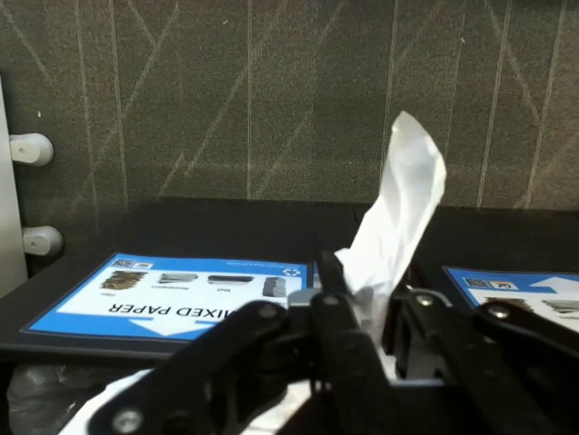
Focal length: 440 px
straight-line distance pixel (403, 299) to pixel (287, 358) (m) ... 0.04
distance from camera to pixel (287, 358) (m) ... 0.12
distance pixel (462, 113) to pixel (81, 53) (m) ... 0.87
